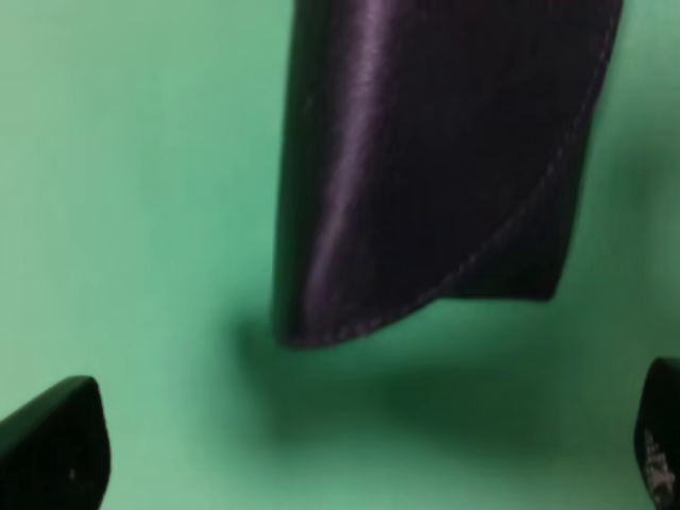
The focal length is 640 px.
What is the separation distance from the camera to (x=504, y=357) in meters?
0.181

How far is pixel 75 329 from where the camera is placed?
0.597 ft

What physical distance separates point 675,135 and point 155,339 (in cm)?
14.7

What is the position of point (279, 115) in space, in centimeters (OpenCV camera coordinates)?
(-1.5, -3.4, 16.2)

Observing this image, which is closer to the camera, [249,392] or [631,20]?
[631,20]

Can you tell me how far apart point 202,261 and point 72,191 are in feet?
0.124

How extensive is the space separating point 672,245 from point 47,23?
168 millimetres

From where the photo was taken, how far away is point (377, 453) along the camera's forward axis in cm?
19.1

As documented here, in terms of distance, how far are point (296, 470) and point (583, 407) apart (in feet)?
0.279

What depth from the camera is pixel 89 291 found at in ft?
0.587

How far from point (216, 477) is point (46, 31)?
13.2 cm

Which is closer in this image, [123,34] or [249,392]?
[123,34]

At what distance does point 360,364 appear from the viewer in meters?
0.183

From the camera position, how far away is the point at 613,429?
187mm

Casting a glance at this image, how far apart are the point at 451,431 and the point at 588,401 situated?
3.9 cm

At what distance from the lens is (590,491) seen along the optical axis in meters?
0.193

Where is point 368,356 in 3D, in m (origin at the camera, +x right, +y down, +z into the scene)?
(0.008, 0.030, 0.182)

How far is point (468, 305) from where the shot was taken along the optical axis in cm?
17.6

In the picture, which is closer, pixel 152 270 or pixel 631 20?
pixel 631 20

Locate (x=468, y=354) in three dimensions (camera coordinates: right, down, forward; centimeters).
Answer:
(3.6, 2.9, 18.1)

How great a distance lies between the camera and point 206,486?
19.6 centimetres
